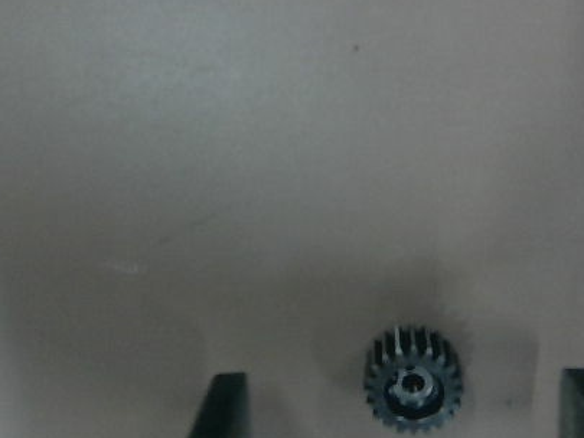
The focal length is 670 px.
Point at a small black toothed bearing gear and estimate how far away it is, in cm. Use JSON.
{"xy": [414, 386], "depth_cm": 15.2}
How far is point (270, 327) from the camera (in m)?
0.155
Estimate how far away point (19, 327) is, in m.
0.157
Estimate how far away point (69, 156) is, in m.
0.147
